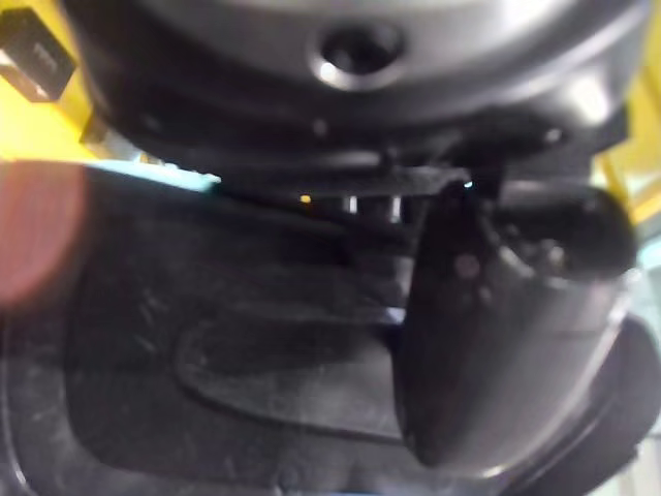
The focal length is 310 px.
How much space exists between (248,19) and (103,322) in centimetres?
7.4

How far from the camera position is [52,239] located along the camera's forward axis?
2.83 inches

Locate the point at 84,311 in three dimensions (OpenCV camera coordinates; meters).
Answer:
(-0.063, 0.011, 0.074)

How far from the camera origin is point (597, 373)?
15.1 centimetres

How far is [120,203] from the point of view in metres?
0.078

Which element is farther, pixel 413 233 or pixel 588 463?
pixel 588 463

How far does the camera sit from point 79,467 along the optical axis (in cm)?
7.1

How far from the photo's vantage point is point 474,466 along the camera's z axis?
0.239 ft

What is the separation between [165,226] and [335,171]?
49 mm

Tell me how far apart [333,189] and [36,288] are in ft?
0.237

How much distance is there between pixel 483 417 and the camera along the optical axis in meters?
0.064

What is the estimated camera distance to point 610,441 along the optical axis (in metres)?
0.156

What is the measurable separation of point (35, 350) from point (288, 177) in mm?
70

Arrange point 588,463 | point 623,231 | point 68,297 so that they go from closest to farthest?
1. point 623,231
2. point 68,297
3. point 588,463

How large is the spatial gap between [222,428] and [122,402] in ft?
0.084

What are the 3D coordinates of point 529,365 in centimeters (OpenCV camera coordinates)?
(3.3, 1.8, 5.5)

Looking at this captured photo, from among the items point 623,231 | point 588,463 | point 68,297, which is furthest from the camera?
point 588,463

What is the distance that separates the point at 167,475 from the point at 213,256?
58 millimetres

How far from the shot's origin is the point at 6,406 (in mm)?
65

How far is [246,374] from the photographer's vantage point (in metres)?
0.085

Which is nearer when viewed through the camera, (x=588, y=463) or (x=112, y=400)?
(x=112, y=400)

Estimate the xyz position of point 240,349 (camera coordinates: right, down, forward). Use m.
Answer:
(-0.028, 0.023, 0.084)
